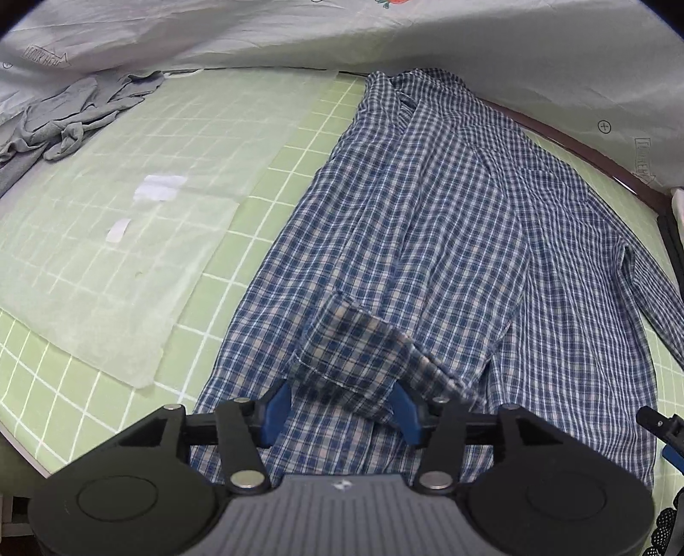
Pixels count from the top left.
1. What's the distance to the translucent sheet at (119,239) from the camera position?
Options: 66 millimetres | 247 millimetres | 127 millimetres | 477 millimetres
247 millimetres
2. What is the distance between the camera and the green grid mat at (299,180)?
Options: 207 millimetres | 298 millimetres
298 millimetres
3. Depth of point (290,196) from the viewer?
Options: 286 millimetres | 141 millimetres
286 millimetres
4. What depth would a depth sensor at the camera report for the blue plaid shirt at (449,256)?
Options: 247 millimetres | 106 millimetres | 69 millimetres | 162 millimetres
247 millimetres
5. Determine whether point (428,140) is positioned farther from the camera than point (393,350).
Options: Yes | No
Yes
